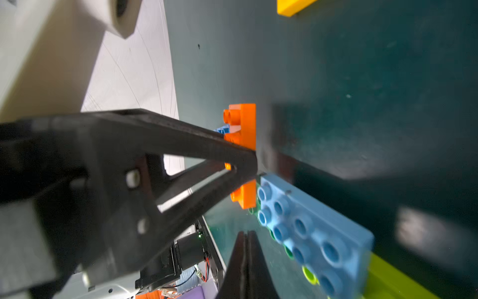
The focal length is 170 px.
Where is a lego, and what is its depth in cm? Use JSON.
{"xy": [329, 244], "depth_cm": 7.1}
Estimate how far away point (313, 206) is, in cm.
7.9
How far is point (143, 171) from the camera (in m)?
0.07
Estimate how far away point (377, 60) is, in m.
0.07
